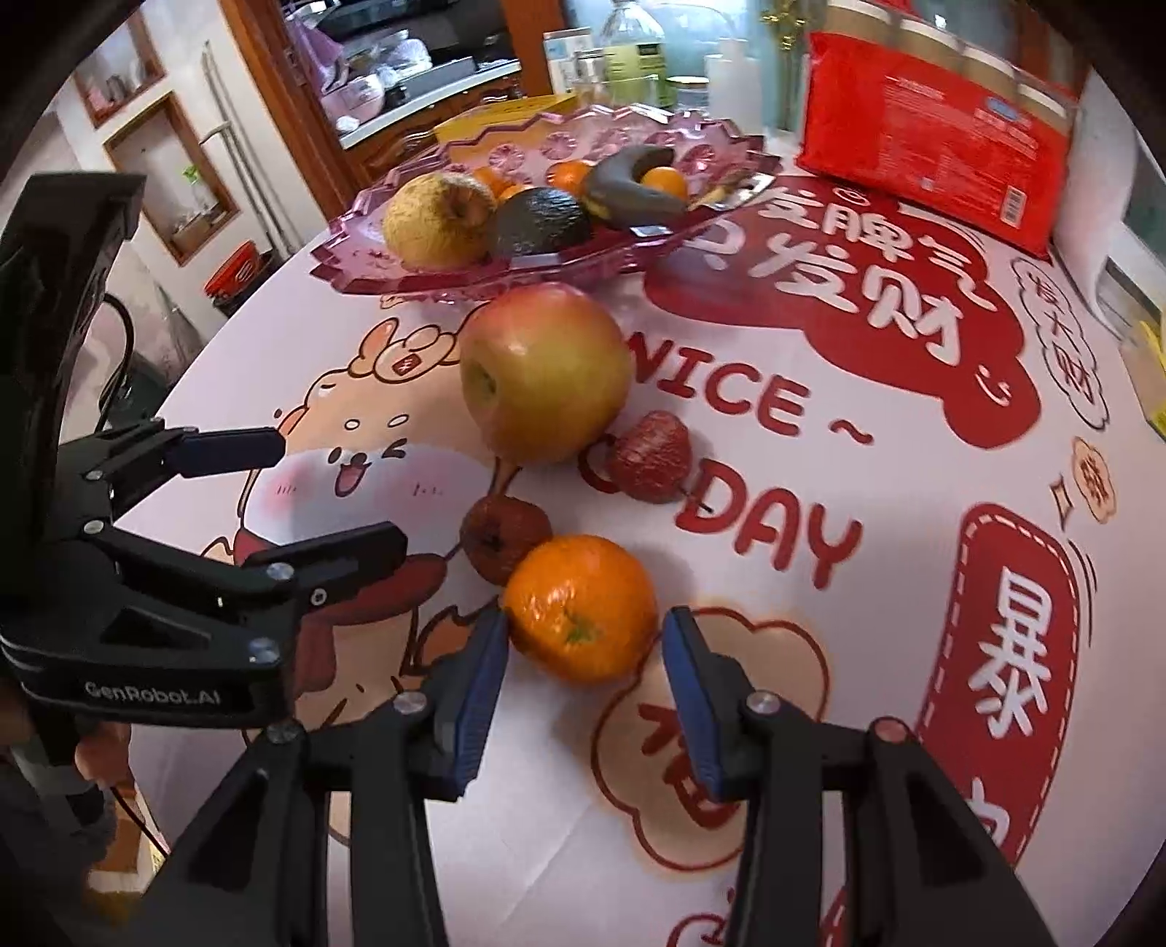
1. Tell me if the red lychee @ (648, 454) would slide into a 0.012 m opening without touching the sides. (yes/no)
no
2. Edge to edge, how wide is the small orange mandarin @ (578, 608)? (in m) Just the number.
0.044
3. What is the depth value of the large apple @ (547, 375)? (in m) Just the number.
0.137
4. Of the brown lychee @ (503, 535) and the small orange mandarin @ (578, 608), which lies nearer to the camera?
small orange mandarin
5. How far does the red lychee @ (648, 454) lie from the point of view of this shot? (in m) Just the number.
0.149
